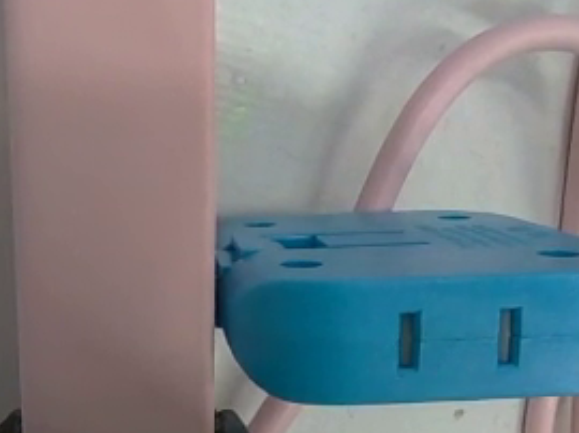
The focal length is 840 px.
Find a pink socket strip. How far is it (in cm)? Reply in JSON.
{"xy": [110, 170], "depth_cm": 10.7}
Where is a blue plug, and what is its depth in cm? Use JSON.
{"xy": [423, 309], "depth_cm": 10.2}
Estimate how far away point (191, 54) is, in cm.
10.4
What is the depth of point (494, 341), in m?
0.10
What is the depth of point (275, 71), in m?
0.17
